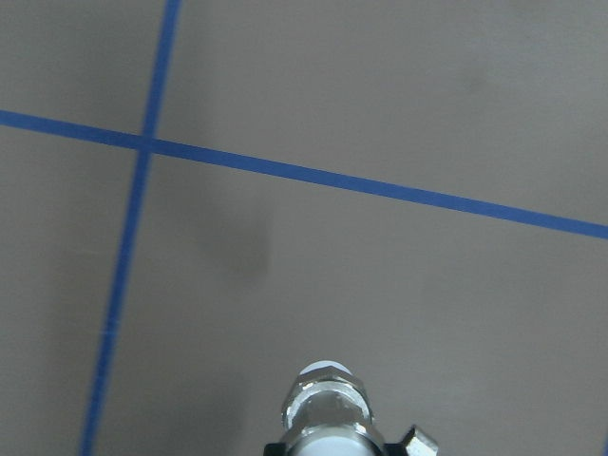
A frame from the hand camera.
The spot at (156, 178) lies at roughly 314 mm from the camera.
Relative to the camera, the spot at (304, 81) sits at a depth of 316 mm.
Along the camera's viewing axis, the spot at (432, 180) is 328 mm out.
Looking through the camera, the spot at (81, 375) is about 323 mm away.
